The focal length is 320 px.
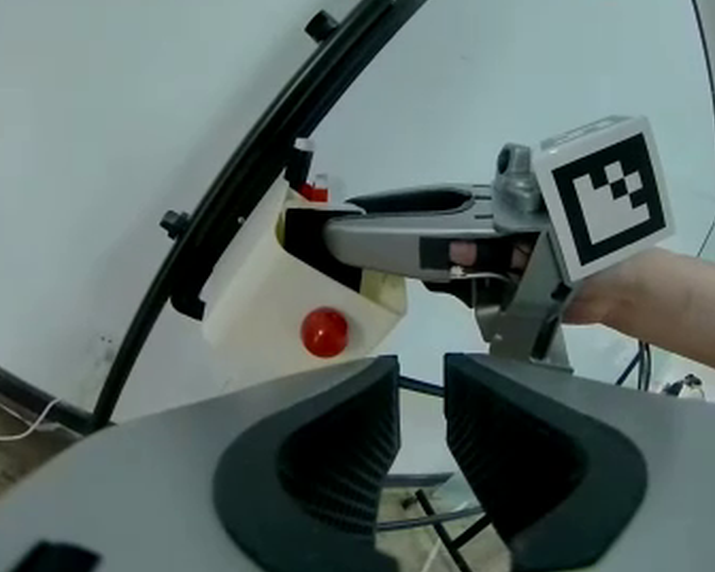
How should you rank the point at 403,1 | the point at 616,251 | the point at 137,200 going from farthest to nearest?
the point at 137,200 > the point at 403,1 > the point at 616,251

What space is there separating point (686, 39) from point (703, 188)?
0.45 m

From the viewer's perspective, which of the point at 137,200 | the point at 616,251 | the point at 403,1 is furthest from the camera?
the point at 137,200

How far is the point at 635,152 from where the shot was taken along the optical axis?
10.2 centimetres

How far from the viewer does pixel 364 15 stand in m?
0.19

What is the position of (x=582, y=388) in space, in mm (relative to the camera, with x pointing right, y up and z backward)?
(61, -32, -78)

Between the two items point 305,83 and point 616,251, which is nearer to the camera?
point 616,251

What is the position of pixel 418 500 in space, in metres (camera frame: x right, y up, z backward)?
(0.227, -0.945, -1.324)

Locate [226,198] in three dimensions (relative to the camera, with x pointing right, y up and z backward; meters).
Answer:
(-0.104, 0.064, -0.241)

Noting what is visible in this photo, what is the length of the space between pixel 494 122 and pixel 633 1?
326 millimetres

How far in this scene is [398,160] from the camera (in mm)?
274

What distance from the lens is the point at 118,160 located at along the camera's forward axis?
22.1cm

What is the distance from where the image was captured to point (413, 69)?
9.11 inches

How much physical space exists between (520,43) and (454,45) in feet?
0.28

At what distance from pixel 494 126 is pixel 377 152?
133 millimetres

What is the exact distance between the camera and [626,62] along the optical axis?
0.28 m

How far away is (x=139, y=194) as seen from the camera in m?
0.24

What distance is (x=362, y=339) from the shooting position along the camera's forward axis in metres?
0.23

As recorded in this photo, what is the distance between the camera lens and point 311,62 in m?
0.20

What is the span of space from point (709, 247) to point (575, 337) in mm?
1106

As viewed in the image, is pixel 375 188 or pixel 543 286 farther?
pixel 375 188

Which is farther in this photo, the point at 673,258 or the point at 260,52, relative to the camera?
the point at 260,52

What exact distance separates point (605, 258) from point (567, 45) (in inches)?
12.26
